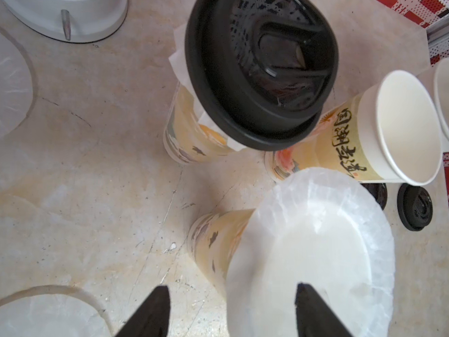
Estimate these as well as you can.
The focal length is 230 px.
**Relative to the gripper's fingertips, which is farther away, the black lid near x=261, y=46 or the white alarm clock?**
The white alarm clock

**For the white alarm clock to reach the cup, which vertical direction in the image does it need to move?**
Down

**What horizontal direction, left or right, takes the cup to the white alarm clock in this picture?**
Left

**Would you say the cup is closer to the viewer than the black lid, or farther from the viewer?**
Farther

